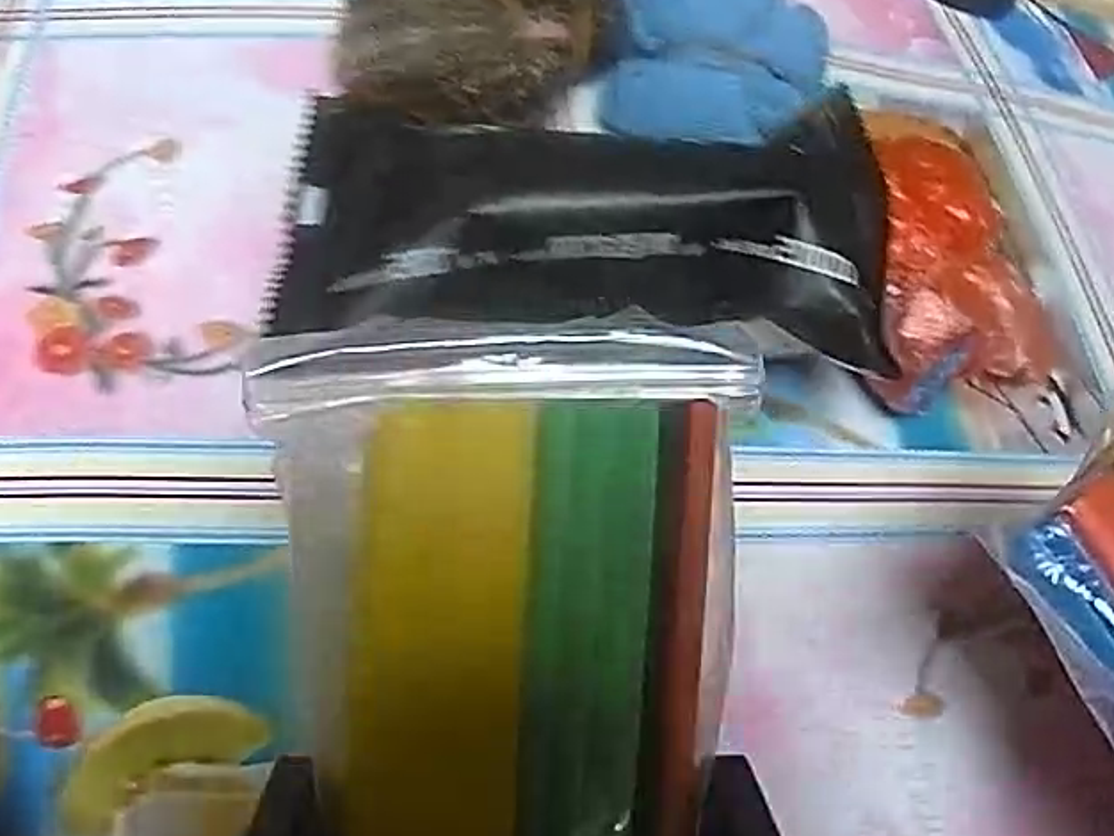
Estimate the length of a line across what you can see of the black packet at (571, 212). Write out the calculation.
Actual size ≈ 12.4 cm
Edges: (294, 195), (883, 233)
Size in the image = √((883 - 294)² + (233 - 195)²) = 590 px
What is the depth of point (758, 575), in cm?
21.9
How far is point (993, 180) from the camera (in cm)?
29.5
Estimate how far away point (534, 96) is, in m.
0.24
